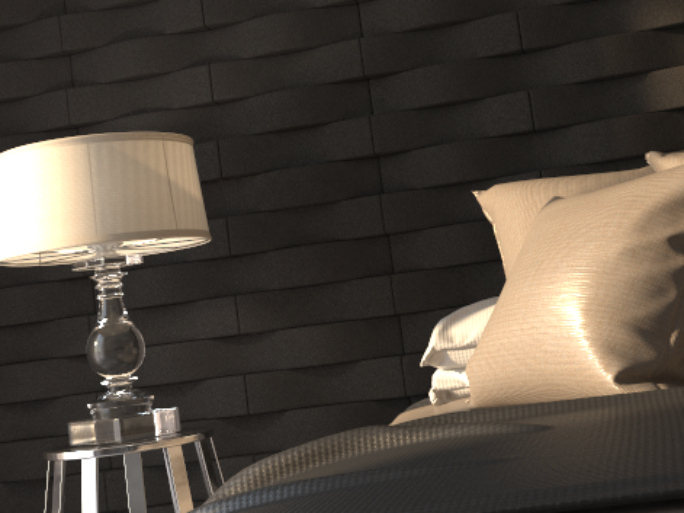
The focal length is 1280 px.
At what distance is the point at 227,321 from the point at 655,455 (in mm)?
2067

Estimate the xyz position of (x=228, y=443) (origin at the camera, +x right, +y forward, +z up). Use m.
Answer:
(-0.29, 3.26, -0.47)

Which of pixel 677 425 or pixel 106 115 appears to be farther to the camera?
pixel 106 115

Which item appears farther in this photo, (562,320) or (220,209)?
(220,209)

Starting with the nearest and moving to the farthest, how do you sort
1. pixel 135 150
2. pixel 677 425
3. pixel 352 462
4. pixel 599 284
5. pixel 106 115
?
pixel 677 425 → pixel 352 462 → pixel 599 284 → pixel 135 150 → pixel 106 115

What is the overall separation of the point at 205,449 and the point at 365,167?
34.0 inches

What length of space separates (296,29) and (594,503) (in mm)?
2240

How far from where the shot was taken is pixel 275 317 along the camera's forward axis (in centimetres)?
323

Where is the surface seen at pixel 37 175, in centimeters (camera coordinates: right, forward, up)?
(-63, 263, 17)

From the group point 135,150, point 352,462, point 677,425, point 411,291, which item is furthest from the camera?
point 411,291

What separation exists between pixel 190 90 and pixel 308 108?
0.32m

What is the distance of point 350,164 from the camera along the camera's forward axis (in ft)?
10.5

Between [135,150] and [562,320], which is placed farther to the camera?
[135,150]

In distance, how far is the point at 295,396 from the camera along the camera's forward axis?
10.6 ft

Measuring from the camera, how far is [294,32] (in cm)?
322

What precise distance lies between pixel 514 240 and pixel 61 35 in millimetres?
1475

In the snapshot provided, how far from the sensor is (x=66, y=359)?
11.0 ft

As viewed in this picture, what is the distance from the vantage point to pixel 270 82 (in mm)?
3263

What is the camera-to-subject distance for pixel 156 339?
3.32m

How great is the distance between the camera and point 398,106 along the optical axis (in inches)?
125

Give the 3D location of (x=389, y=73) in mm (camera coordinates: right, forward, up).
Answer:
(121, 3184, 460)

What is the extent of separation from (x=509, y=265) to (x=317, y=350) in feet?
2.55

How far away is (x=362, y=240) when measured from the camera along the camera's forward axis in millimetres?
3198
